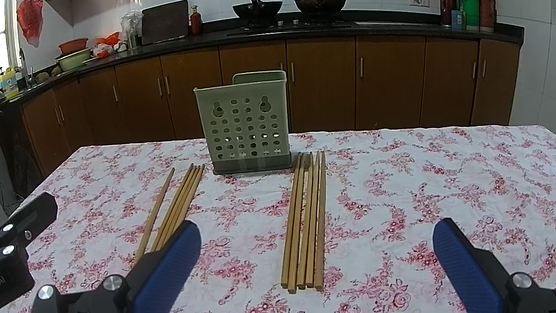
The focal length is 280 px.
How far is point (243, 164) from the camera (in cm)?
42.4
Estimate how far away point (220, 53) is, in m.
1.42
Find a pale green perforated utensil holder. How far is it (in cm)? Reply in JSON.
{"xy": [247, 131], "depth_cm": 39.8}
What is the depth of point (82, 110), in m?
1.45
